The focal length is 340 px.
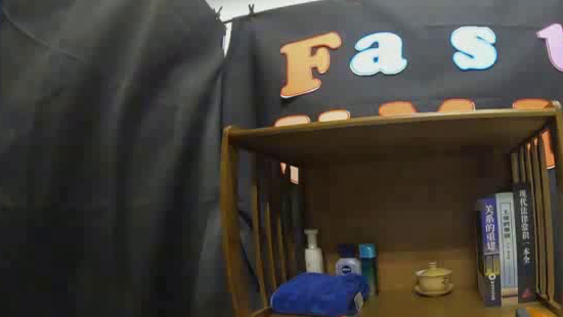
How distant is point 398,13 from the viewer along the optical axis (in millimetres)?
1619

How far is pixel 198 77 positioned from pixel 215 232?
0.824 metres

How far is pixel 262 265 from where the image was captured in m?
0.710

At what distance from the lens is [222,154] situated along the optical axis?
2.234ft

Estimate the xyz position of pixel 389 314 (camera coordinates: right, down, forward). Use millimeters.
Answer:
(194, 369, 597)

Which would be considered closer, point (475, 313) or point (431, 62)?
point (475, 313)

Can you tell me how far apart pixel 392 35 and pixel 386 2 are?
1.029 feet

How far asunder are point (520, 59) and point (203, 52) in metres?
1.628

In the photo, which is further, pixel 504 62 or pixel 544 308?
pixel 504 62

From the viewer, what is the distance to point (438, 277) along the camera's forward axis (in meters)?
0.663

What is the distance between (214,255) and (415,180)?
93.6 cm

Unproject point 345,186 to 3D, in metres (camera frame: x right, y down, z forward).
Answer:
(0.177, 0.089, 0.917)

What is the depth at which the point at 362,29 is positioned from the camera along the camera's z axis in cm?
165.2

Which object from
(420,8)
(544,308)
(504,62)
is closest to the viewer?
(544,308)

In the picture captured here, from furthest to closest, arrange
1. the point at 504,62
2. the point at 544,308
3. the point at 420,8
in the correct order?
the point at 420,8
the point at 504,62
the point at 544,308

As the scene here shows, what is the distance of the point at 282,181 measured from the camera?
84.7 cm

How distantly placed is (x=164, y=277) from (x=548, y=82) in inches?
77.25

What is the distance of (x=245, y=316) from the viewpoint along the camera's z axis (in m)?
0.594

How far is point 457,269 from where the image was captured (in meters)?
0.743

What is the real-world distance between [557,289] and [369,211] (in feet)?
1.756

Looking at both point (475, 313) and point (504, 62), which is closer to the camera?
point (475, 313)

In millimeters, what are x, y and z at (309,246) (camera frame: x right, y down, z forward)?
(65, 267, 874)

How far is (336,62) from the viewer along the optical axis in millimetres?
1629
